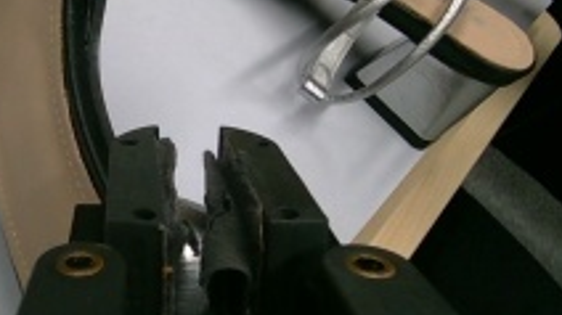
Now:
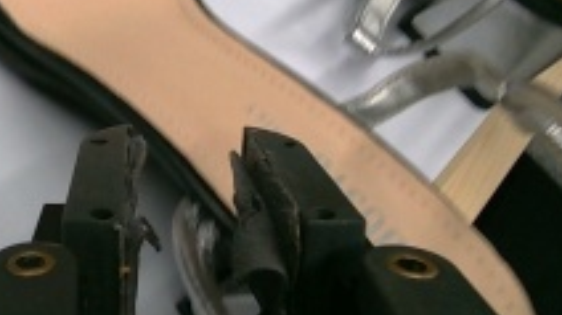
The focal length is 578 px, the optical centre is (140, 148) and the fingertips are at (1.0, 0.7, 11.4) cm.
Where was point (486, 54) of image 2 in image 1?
[418, 100]
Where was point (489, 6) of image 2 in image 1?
[413, 60]
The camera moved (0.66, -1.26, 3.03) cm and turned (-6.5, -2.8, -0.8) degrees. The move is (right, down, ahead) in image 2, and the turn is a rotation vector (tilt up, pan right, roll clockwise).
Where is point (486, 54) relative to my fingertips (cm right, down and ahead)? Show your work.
Same point in image 1: (418, 100)
Lens distortion: small
Without the rotation = (418, 100) rotated by (6.5, 2.8, 0.8) degrees = (460, 35)
Shift in x = 460 - 486 = -26 px
Pixels from centre = 460 - 140 = 320 px
Depth = (focal length * move right - pixels from centre * move ahead) / shift = (578 * 0.66 - 320 * 3.03) / (-26) = (381.48 - 969.6) / (-26) = -588.12 / (-26) = 22.6 cm
Right of the camera: about 13.6 cm
Down from the camera: about -3.8 cm
Offset = (right, down, depth) - fingertips = (13.6, -3.8, 22.6) - (1.0, 0.7, 11.4) = (12.6, -4.5, 11.2) cm
Between the fingers? no
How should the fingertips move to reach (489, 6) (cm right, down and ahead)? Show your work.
Same point in image 1: (413, 60)
Lens distortion: small
Without the rotation = (413, 60) rotated by (6.5, 2.8, 0.8) degrees = (457, -7)
Shift in x = 457 - 489 = -32 px
Pixels from centre = 457 - 140 = 317 px
Depth = (focal length * move right - pixels from centre * move ahead) / shift = (578 * 0.66 - 317 * 3.03) / (-32) = (381.48 - 960.51) / (-32) = -579.03 / (-32) = 18.1 cm
Right of the camera = (x - centre x) * depth / focal length = (489 - 140) * 18.1 / 578 = 10.9 cm
Down from the camera = (y - centre y) * depth / focal length = (6 - 148) * 18.1 / 578 = -4.4 cm
Offset = (right, down, depth) - fingertips = (10.9, -4.4, 18.1) - (1.0, 0.7, 11.4) = (9.9, -5.1, 6.7) cm
Between the fingers? no
